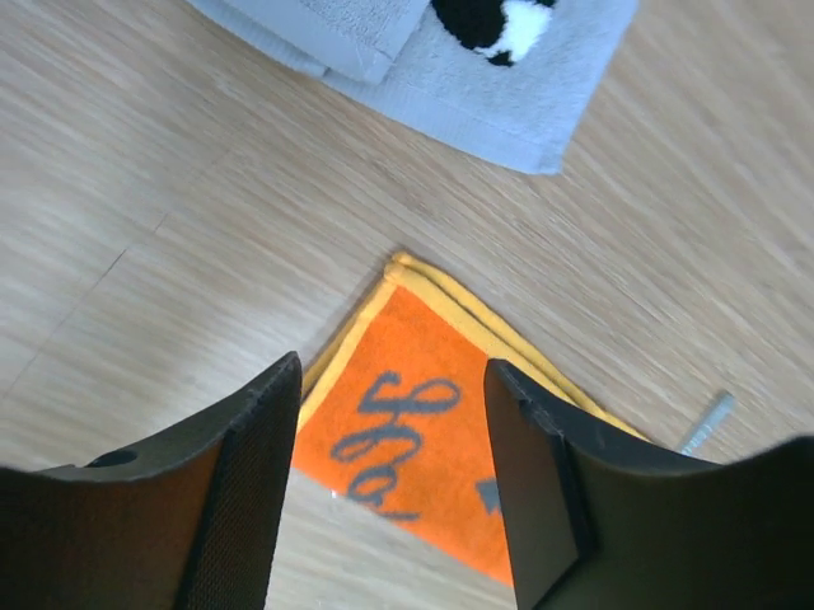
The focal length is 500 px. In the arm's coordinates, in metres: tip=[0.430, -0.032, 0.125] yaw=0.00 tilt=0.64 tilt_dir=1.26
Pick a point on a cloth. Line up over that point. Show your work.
Cloth: at (391, 428)
Going straight down, the gripper lands at: (350, 288)
Gap right in the picture: about 0.020 m
Gap up in the picture: about -0.081 m
Picture right, in the arm's axes = (cos(yaw), sin(yaw)) = (cos(0.00), sin(0.00)) = (1.000, 0.000)
Picture up, in the arm's axes = (-sin(yaw), cos(yaw)) = (0.000, 1.000)
Move = gap right * picture right + gap up * picture up = 0.020 * (1.000, 0.000) + (-0.081) * (0.000, 1.000) = (0.020, -0.081) m
New position = tip + move = (0.430, -0.032) + (0.020, -0.081) = (0.450, -0.113) m
Distance to move = sqrt(0.020^2 + (-0.081)^2) = 0.083 m
Lined up before the move (within 0.02 m)? 0.083 >= 0.02, so no
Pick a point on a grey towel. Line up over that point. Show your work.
Grey towel: at (354, 37)
Going straight down, the gripper lands at: (350, 288)
Gap right in the picture: about 0.003 m
Gap up in the picture: about 0.111 m
Picture right, in the arm's axes = (cos(yaw), sin(yaw)) = (cos(0.00), sin(0.00)) = (1.000, 0.000)
Picture up, in the arm's axes = (-sin(yaw), cos(yaw)) = (0.000, 1.000)
Move = gap right * picture right + gap up * picture up = 0.003 * (1.000, 0.000) + 0.111 * (0.000, 1.000) = (0.003, 0.111) m
New position = tip + move = (0.430, -0.032) + (0.003, 0.111) = (0.433, 0.079) m
Distance to move = sqrt(0.003^2 + 0.111^2) = 0.111 m
Lined up before the move (within 0.02 m)? 0.111 >= 0.02, so no
